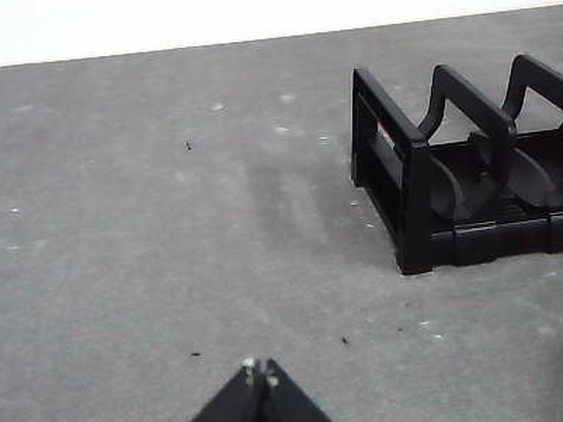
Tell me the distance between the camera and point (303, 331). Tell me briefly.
Roughly 31.3 cm from the viewpoint.
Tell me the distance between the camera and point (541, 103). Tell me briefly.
Roughly 54.1 cm from the viewpoint.
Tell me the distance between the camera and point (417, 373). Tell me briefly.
Roughly 28.6 cm from the viewpoint.
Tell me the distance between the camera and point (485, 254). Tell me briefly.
Roughly 35.2 cm from the viewpoint.
